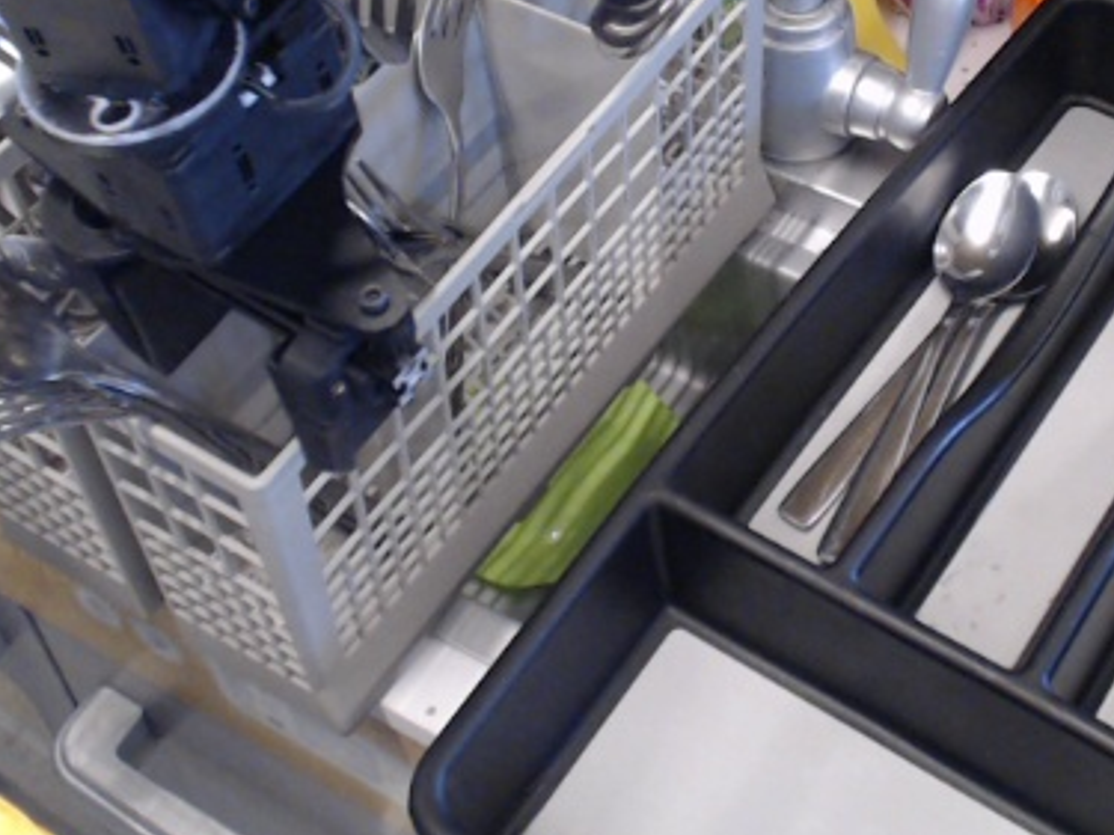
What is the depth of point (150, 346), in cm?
41.0
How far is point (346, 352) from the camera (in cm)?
36.0
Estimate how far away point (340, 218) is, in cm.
35.9
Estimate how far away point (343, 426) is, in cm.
37.2
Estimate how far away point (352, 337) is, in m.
0.359
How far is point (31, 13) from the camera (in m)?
0.305
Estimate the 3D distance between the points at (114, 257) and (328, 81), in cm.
6.7
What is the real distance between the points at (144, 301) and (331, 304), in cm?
7.8
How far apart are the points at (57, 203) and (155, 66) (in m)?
0.086
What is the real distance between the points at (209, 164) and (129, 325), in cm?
8.1
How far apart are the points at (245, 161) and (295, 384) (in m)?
0.047
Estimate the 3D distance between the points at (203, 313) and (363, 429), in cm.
5.5
